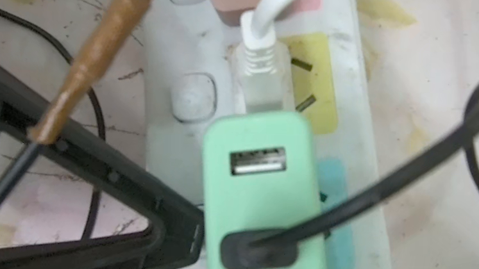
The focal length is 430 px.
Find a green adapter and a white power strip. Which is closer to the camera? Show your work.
Green adapter: at (258, 163), depth ≈ 9.0 cm
White power strip: at (190, 43), depth ≈ 15.5 cm
Comparison: 9.0 < 15.5
Answer: green adapter
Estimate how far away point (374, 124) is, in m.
0.172
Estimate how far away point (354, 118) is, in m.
0.144
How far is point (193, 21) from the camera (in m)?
0.157
